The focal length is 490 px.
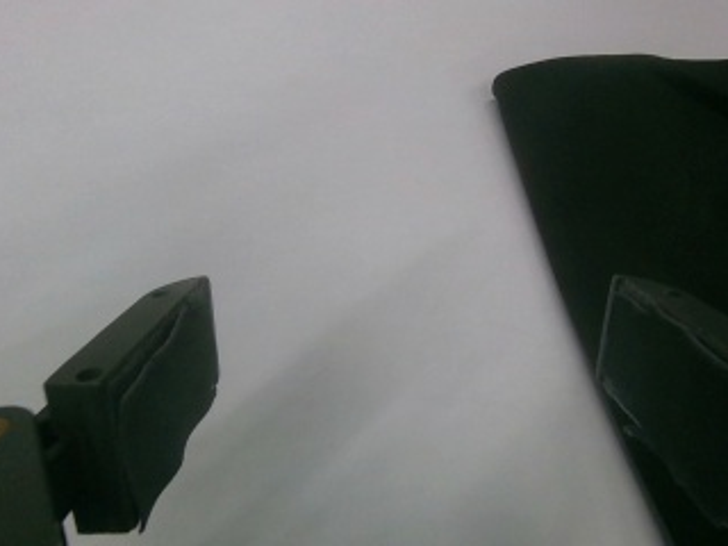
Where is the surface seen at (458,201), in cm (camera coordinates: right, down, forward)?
(3.5, -2.7, 18.3)

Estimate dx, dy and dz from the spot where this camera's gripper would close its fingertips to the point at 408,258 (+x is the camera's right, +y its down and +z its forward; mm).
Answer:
(6, -11, 55)

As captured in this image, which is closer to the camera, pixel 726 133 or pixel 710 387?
pixel 710 387

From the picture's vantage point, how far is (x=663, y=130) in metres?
0.215

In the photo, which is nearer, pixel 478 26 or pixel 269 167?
pixel 269 167

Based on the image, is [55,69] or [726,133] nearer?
[55,69]

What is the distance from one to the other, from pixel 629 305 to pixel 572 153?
0.133 metres

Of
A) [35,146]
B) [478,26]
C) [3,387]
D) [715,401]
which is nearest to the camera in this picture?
[715,401]

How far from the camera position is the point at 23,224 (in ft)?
0.498

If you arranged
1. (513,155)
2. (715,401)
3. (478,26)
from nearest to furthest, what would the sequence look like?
(715,401) < (513,155) < (478,26)

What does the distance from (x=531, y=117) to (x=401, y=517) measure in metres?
0.162

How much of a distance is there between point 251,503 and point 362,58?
18.0 centimetres

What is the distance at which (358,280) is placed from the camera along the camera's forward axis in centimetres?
16.0

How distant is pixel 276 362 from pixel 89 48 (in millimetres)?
151

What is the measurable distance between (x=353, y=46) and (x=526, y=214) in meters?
0.108

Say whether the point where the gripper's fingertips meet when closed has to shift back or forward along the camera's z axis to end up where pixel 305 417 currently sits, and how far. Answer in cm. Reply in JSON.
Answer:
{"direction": "forward", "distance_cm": 2.4}

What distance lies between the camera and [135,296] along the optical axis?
5.74 inches

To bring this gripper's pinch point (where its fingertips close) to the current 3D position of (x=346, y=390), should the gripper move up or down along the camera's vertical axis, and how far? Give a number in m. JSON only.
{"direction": "down", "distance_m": 0.027}

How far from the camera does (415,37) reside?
227 millimetres

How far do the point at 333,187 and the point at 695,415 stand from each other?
0.431 feet

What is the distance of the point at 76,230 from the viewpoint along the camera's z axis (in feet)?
0.503

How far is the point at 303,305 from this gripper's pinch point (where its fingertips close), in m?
0.049

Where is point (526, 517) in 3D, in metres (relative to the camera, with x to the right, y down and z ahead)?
(0.044, 0.066, 0.132)

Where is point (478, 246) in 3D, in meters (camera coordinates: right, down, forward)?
(0.040, -0.009, 0.174)

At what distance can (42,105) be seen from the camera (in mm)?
175

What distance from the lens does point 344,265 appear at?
162mm

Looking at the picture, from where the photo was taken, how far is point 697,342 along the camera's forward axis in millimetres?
72
